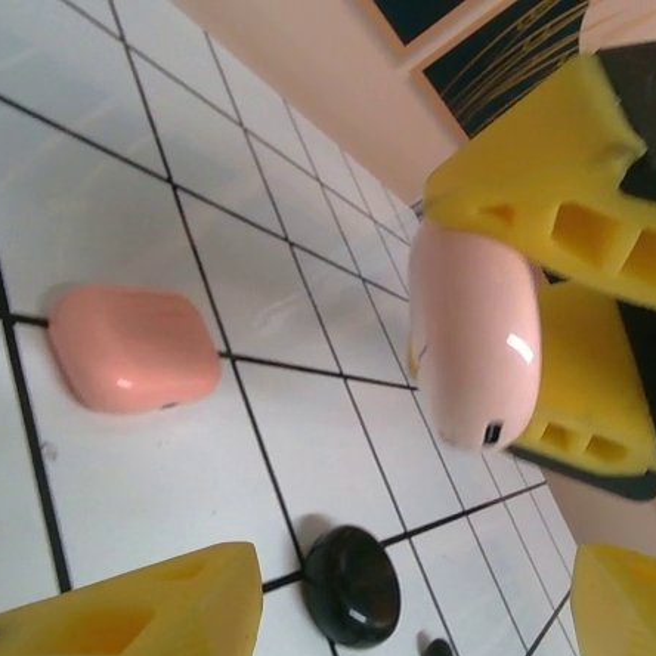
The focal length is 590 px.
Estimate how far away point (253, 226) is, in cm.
35.0
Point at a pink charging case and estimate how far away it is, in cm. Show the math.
Position in the image: (133, 347)
Edges: (52, 349), (216, 349)
Span in the image = 216 - 52 = 164 px
Actual span: about 5.7 cm
Distance from the camera = focal length * actual span / span in the image = 590 * 5.7 / 164 = 20.5 cm
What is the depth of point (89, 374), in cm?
17.6
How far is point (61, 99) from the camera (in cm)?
25.0
